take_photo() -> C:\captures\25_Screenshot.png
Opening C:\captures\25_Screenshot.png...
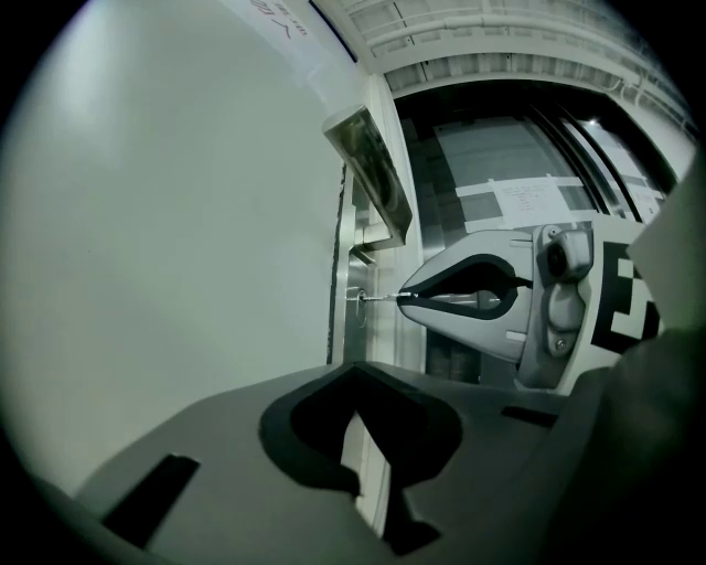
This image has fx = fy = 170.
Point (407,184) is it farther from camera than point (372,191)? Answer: yes
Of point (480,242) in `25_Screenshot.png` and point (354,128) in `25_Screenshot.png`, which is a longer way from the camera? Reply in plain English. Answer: point (480,242) in `25_Screenshot.png`
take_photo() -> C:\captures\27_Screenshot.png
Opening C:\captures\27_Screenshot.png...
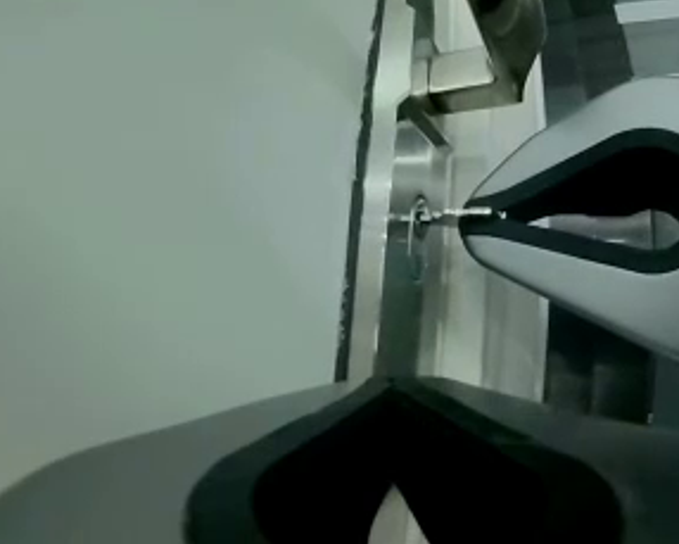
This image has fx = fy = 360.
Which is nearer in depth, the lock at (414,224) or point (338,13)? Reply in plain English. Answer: Point (338,13) is in front.
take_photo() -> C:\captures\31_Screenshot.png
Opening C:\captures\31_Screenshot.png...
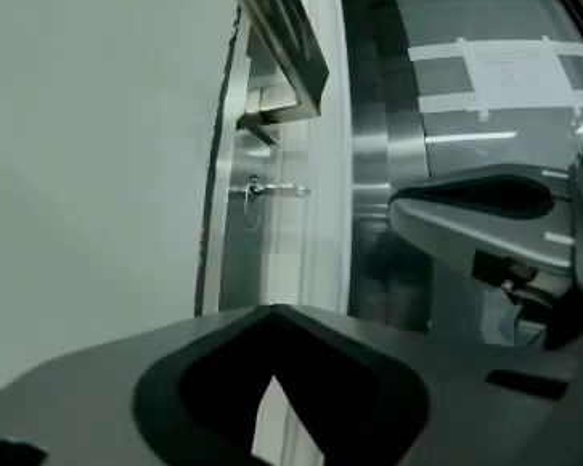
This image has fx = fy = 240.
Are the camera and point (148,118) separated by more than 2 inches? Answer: yes
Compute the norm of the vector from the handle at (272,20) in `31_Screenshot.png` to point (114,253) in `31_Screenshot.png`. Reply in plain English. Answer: I get 4.9 inches.
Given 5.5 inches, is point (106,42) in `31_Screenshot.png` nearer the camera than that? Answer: yes
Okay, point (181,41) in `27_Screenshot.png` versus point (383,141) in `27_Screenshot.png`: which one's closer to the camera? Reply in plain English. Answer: Pretty sure it's point (181,41) in `27_Screenshot.png`.
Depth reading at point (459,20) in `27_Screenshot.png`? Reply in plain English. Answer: About 7.9 inches.
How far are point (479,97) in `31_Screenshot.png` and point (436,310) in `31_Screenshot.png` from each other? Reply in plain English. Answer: My estimate is 22.2 inches.
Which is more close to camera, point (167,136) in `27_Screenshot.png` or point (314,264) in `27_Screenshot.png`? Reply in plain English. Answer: Point (167,136) in `27_Screenshot.png` sits closer.
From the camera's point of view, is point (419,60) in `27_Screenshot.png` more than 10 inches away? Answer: no
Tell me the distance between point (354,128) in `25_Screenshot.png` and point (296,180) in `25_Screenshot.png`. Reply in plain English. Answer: That's roughly 2.8 inches.
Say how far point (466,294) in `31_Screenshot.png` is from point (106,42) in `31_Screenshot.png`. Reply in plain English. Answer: Just about 28.3 inches.
